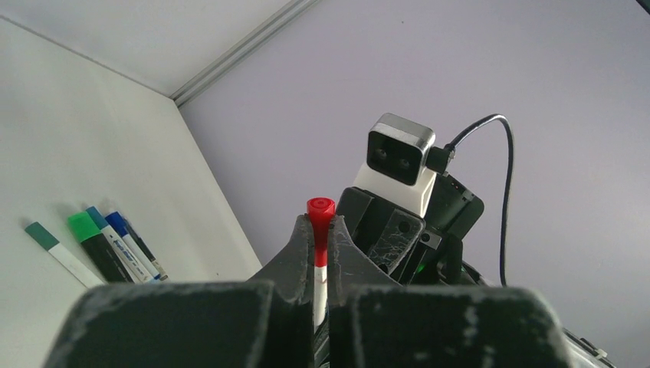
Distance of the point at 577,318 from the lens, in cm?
Approximately 63.8 centimetres.

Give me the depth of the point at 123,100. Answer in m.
It's about 0.610 metres away.

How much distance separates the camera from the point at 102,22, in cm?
The camera is 56.7 centimetres from the point at 102,22.

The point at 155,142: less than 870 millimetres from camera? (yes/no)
yes

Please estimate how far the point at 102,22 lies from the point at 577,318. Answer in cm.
Just about 103.8 centimetres.

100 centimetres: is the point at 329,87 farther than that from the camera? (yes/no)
no

